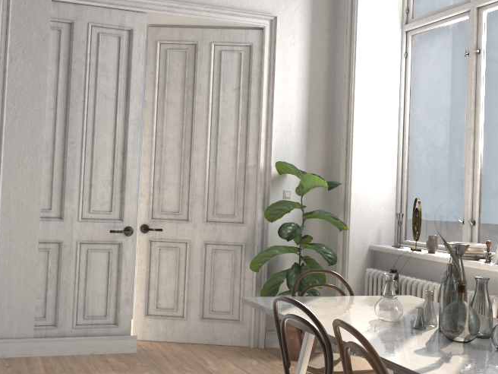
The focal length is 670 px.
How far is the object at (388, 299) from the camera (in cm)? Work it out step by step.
Edges: (385, 273), (393, 321)
Real size ≈ 23.3 cm
Size in the image = √((393 − 385)² + (321 − 273)²) = 49 px
Depth = focal length × real size ÷ size in the image = 670 × 23.3 ÷ 49 = 318.6 cm
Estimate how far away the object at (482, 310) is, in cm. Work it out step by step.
Edges: (478, 276), (484, 338)
Real size ≈ 26.9 cm
Size in the image = √((484 − 478)² + (338 − 276)²) = 62 px
Depth = focal length × real size ÷ size in the image = 670 × 26.9 ÷ 62 = 290.7 cm
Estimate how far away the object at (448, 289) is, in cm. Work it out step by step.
Edges: (451, 258), (439, 314)
Real size ≈ 25.5 cm
Size in the image = √((451 − 439)² + (314 − 258)²) = 57 px
Depth = focal length × real size ÷ size in the image = 670 × 25.5 ÷ 57 = 299.7 cm
